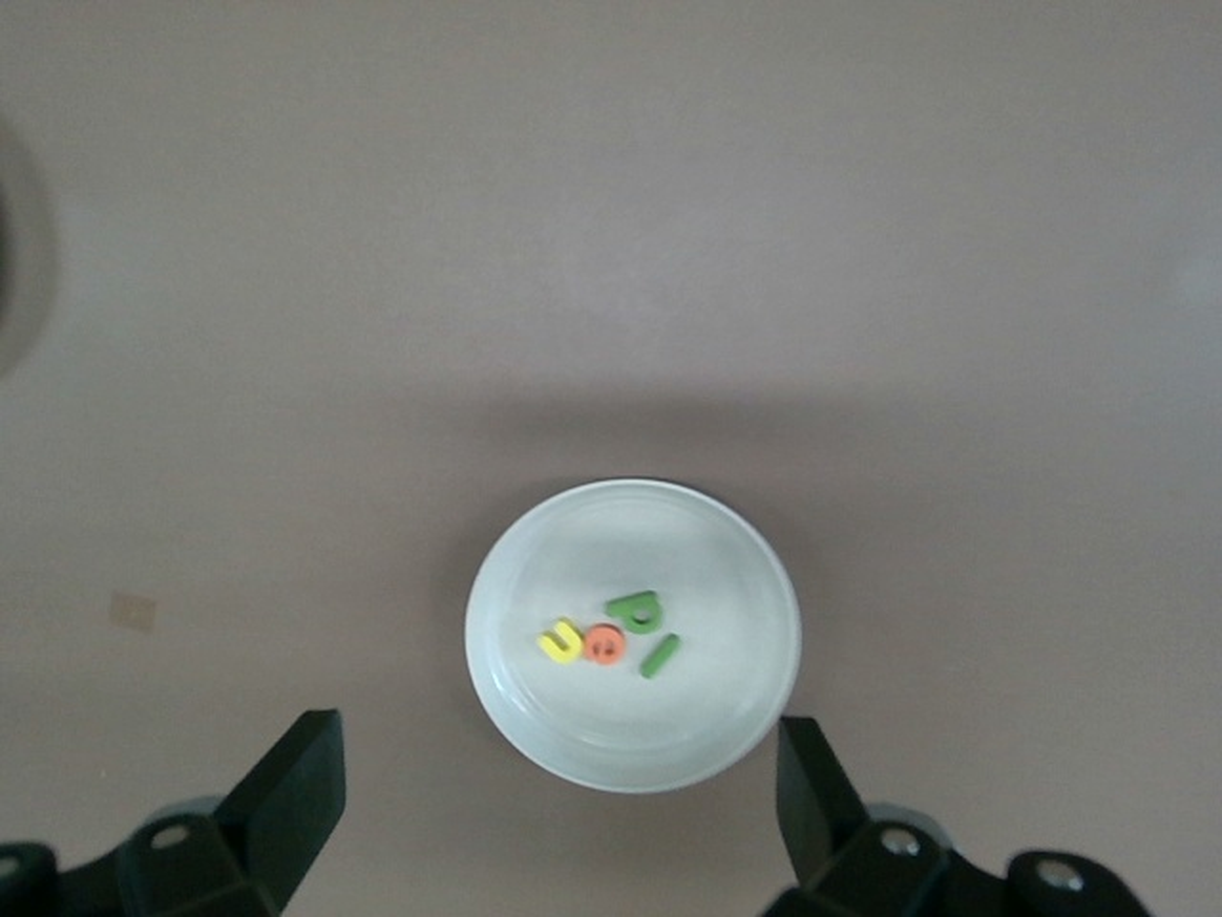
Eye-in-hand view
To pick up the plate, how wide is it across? Around 198mm, I'd say.
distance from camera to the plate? About 468mm from the camera.
